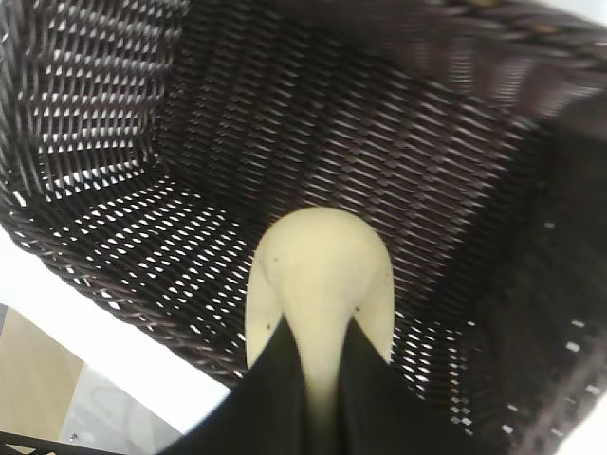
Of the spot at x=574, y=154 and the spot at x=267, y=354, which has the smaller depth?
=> The spot at x=267, y=354
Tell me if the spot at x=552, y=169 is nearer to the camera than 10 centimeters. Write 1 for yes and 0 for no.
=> 0
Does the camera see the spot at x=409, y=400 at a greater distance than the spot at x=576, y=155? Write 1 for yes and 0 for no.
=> 0
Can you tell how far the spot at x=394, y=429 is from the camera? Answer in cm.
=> Approximately 6.8 centimeters
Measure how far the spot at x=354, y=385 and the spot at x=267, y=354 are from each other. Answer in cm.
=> Approximately 1.9 centimeters
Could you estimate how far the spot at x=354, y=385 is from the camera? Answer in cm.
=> Approximately 8.2 centimeters
